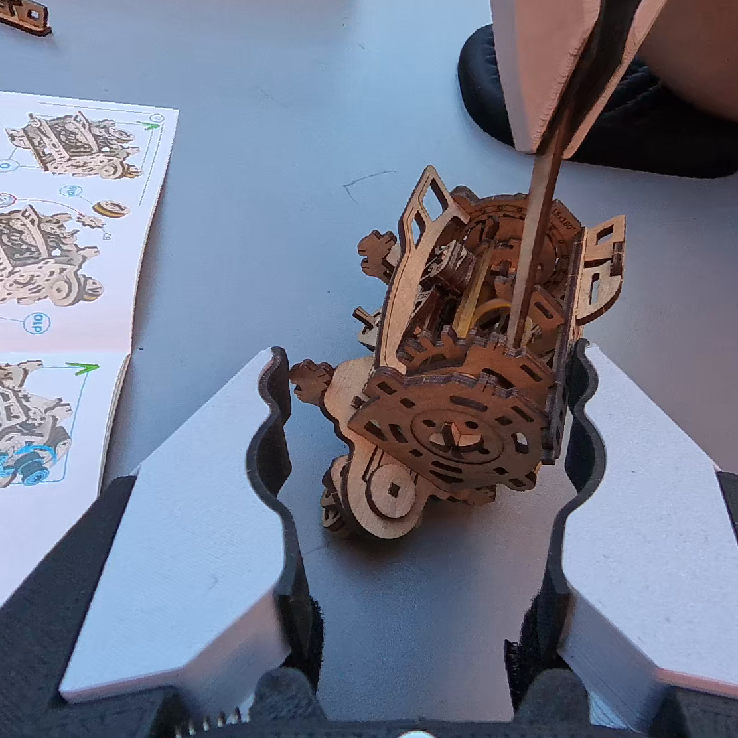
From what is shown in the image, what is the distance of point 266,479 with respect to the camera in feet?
0.335

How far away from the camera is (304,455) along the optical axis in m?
0.181

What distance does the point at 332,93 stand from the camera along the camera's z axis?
31.4cm

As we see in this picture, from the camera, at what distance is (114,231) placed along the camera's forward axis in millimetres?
227

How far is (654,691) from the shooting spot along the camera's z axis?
2.19 inches

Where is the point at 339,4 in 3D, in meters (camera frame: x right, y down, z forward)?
(-0.016, -0.244, 0.380)

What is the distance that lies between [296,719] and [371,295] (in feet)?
0.600

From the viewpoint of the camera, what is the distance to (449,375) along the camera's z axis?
120mm

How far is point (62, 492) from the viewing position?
16.4 cm

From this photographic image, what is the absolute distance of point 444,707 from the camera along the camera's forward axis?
0.140m

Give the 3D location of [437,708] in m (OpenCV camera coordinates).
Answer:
(0.019, 0.093, 0.139)

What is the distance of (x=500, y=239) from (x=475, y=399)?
56 millimetres

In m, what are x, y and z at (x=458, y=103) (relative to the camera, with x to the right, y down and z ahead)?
(0.057, -0.157, 0.324)

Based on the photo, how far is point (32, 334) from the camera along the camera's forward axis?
19.7 centimetres
